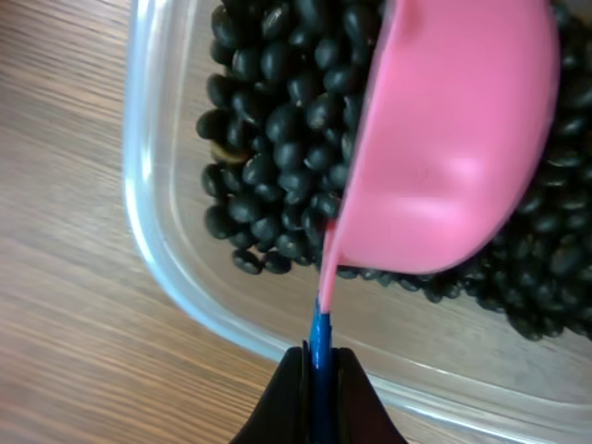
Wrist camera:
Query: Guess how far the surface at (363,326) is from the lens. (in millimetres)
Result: 191 millimetres
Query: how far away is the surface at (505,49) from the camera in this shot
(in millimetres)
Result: 86 millimetres
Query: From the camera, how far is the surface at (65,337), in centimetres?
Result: 24.4 centimetres
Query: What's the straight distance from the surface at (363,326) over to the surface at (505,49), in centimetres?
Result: 13.9 centimetres
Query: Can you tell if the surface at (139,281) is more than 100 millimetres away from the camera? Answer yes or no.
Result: yes
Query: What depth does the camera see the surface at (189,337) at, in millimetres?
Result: 221 millimetres
